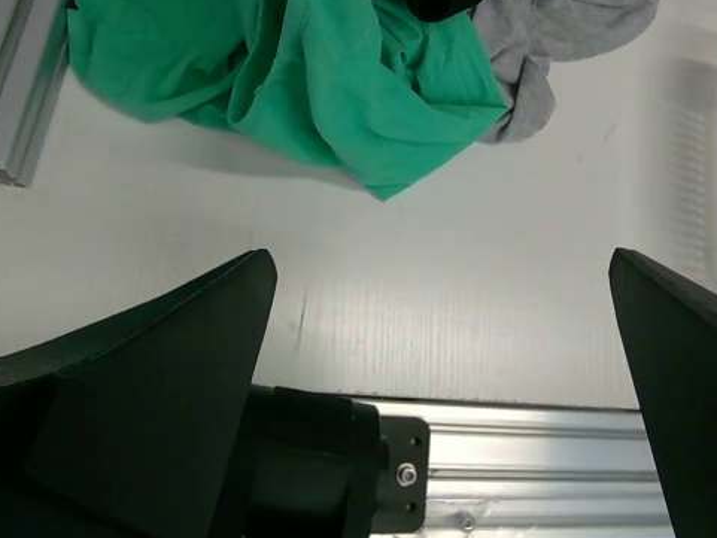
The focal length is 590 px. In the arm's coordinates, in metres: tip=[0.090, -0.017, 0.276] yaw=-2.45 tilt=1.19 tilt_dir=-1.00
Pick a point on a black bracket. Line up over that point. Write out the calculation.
Black bracket: at (346, 459)
Where the gripper would land: (328, 323)
Gap right in the picture ≈ -0.004 m
Gap up in the picture ≈ -0.066 m
Picture right, in the arm's axes = (cos(yaw), sin(yaw)) = (cos(-2.45), sin(-2.45)) = (-0.770, -0.638)
Picture up, in the arm's axes = (-sin(yaw), cos(yaw)) = (0.638, -0.770)
Move = gap right × picture right + gap up × picture up = -0.004 × (-0.770, -0.638) + (-0.066) × (0.638, -0.770) = (-0.039, 0.053) m
New position = tip + move = (0.090, -0.017) + (-0.039, 0.053) = (0.051, 0.036) m
Distance to move = √((-0.039)² + 0.053²) = 0.066 m
Already lined up (within 0.02 m)? 0.066 ≥ 0.02, so no
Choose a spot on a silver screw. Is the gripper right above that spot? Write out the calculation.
Silver screw: at (409, 474)
Where the gripper would land: (328, 323)
Gap right in the picture ≈ 0.056 m
Gap up in the picture ≈ -0.097 m
Picture right, in the arm's axes = (cos(yaw), sin(yaw)) = (cos(-2.45), sin(-2.45)) = (-0.770, -0.638)
Picture up, in the arm's axes = (-sin(yaw), cos(yaw)) = (0.638, -0.770)
Move = gap right × picture right + gap up × picture up = 0.056 × (-0.770, -0.638) + (-0.097) × (0.638, -0.770) = (-0.105, 0.039) m
New position = tip + move = (0.090, -0.017) + (-0.105, 0.039) = (-0.015, 0.022) m
Distance to move = √((-0.105)² + 0.039²) = 0.112 m
Lined up (within 0.02 m)? 0.112 ≥ 0.02, so no
